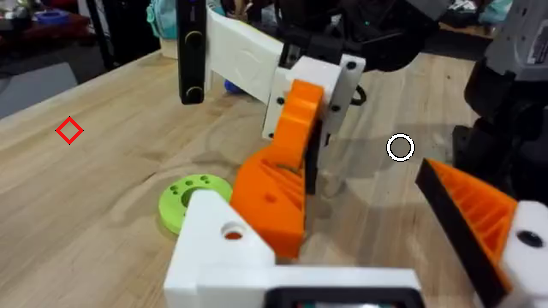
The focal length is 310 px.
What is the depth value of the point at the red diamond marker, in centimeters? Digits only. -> 50.4
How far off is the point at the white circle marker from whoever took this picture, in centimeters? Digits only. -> 50.0
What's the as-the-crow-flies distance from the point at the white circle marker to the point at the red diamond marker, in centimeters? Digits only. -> 53.4
